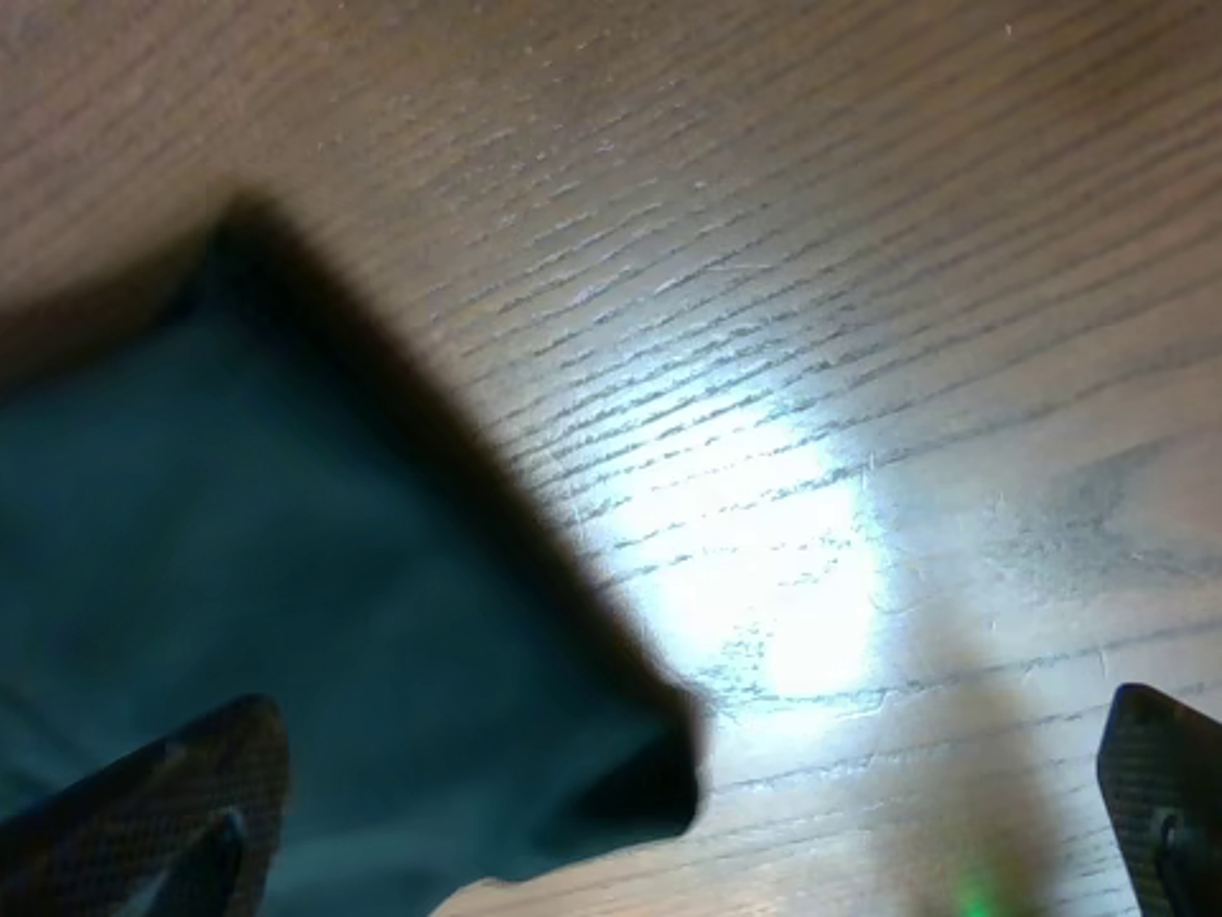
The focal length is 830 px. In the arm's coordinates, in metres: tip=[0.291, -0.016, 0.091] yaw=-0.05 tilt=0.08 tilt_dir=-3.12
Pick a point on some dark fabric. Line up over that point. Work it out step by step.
Dark fabric: pixel (176, 543)
Going straight down, the gripper lands at: (724, 416)
Offset right in the picture ≈ -0.144 m
Offset up in the picture ≈ -0.041 m
Picture right, in the arm's axes = (cos(yaw), sin(yaw)) = (cos(-0.05), sin(-0.05)) = (0.999, -0.050)
Picture up, in the arm's axes = (-sin(yaw), cos(yaw)) = (0.050, 0.999)
Move = offset right * picture right + offset up * picture up = -0.144 * (0.999, -0.050) + (-0.041) * (0.050, 0.999) = (-0.146, -0.034) m
New position = tip + move = (0.291, -0.016) + (-0.146, -0.034) = (0.145, -0.050) m
Distance to move = sqrt((-0.146)^2 + (-0.034)^2) = 0.150 m
Lined up to begin with (within 0.02 m)? 0.150 >= 0.02, so no
